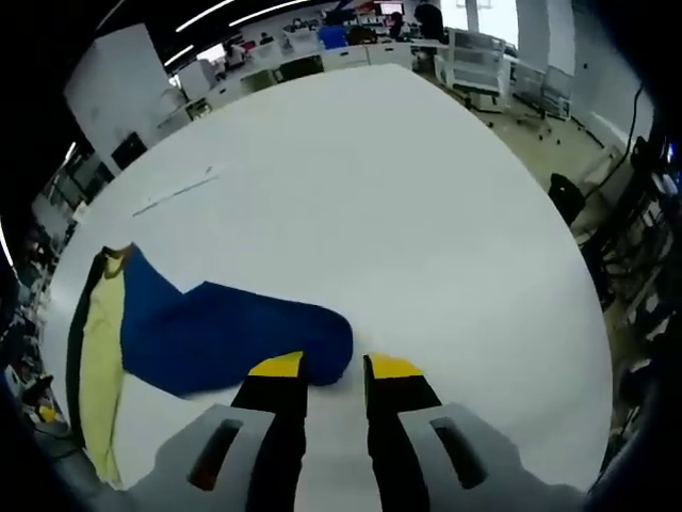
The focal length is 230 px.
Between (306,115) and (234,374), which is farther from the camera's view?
(306,115)

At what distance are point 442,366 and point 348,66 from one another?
7.136ft

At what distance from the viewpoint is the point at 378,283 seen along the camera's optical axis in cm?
16.7

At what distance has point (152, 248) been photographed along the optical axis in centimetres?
26.6

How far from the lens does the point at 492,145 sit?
0.762 feet

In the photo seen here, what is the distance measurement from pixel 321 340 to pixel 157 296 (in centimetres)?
21.5

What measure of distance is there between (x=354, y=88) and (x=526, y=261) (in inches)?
20.53

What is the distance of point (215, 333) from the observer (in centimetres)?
16.7

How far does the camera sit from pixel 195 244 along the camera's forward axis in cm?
24.0

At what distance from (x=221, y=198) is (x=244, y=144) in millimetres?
159

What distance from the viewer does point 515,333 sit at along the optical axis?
0.12 metres

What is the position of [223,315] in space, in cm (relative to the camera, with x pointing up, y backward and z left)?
(-5.1, -17.4, 9.8)

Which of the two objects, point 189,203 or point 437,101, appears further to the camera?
point 437,101

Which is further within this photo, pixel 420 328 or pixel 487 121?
pixel 487 121

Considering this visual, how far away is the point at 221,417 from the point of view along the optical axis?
0.06 m

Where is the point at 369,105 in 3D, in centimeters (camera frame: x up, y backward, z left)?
(28.6, -35.4, -6.2)

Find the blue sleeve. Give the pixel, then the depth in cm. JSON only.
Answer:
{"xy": [224, 330], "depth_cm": 16.7}

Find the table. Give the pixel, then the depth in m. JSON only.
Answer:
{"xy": [406, 213], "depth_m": 0.197}

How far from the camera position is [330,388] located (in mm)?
132
